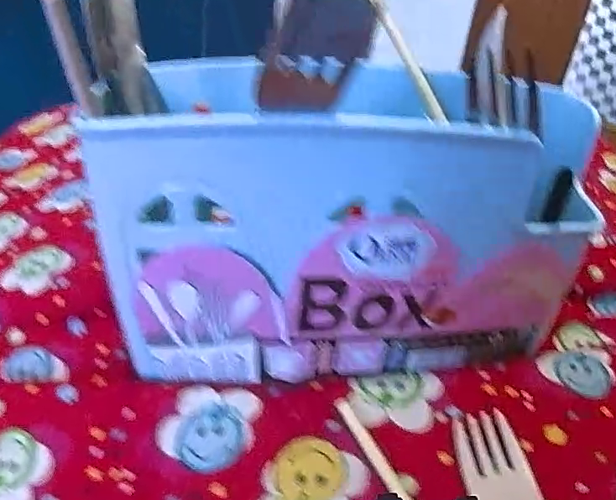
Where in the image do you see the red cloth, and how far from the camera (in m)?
[24,473], 0.163 m

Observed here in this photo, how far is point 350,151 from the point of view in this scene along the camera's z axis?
0.148 meters

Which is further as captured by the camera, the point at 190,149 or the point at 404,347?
the point at 404,347

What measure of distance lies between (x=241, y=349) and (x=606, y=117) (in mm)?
1477

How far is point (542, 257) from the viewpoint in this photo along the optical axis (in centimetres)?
18.1

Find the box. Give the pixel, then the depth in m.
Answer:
(326,238), 0.164 m

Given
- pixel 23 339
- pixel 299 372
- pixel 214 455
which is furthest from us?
pixel 23 339

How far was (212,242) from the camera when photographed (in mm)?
164

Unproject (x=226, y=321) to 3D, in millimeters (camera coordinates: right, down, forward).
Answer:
(-29, 24, 183)

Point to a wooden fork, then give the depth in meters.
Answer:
(503,481), 0.159 meters

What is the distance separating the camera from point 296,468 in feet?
0.552

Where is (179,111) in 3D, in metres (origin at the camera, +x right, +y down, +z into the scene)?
(-0.052, -0.056, 0.198)

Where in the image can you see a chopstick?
[394, 487]

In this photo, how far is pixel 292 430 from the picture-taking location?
181 mm

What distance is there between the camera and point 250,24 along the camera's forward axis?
3.356 feet

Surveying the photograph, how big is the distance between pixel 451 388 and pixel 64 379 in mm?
165

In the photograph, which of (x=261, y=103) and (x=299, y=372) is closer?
(x=261, y=103)

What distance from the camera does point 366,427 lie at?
18.2cm

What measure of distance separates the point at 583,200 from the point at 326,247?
11.4 cm

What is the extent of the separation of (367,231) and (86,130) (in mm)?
93

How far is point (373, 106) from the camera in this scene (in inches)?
7.94
